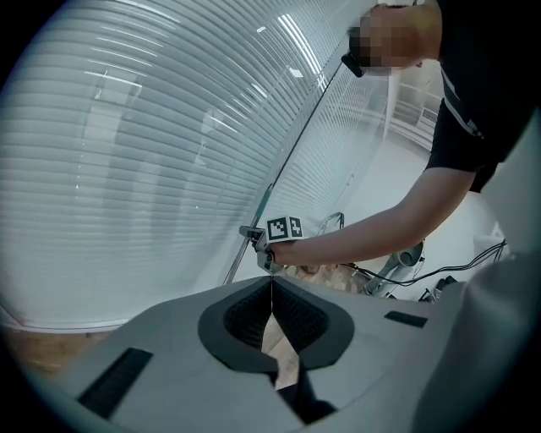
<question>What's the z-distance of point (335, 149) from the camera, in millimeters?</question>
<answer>628 mm</answer>
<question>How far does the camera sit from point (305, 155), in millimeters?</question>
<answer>486 mm</answer>
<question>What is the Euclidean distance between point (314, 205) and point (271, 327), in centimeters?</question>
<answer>85.4 cm</answer>
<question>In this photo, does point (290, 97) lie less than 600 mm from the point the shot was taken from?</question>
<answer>yes</answer>
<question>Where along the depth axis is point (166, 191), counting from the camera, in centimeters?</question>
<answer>23.5 cm</answer>
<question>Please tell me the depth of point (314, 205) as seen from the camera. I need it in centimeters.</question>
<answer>87.5 cm</answer>
